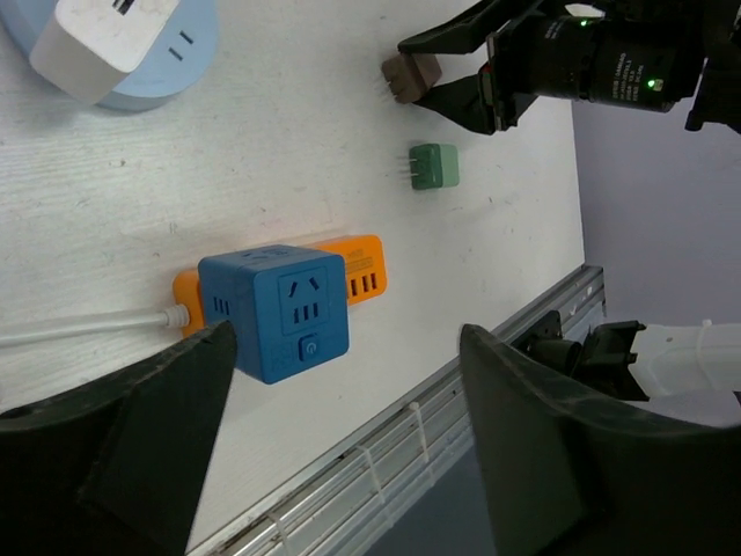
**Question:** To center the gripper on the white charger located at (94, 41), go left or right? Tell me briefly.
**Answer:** Should be left.

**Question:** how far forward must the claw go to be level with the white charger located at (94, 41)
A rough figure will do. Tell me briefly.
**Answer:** 10 centimeters or so.

